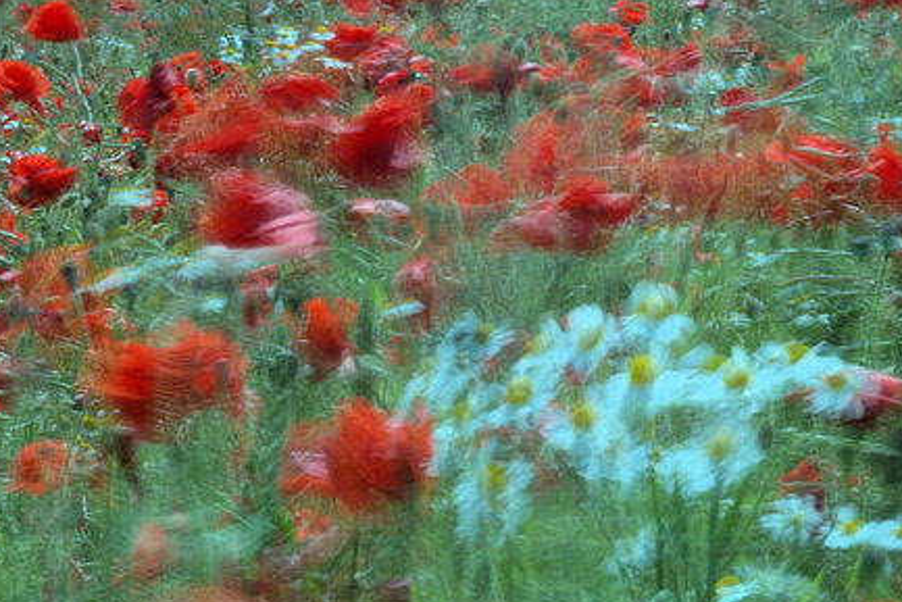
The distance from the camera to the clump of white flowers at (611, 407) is 107.0 cm.
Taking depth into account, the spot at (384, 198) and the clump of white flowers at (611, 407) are 38.1 cm apart.
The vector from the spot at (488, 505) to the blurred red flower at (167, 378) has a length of 18.3 cm.
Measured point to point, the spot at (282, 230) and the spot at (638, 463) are 27.9 cm apart.
